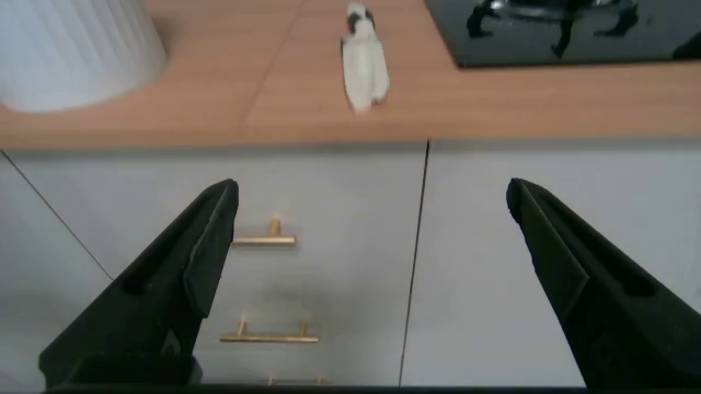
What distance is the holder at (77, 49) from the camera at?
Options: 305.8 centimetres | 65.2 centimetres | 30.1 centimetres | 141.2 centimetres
30.1 centimetres
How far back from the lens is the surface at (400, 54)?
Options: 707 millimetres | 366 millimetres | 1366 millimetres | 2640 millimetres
366 millimetres
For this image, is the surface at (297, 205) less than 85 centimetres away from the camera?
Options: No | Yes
Yes
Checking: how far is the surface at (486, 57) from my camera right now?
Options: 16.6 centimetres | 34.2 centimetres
34.2 centimetres
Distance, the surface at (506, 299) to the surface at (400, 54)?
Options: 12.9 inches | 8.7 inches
12.9 inches
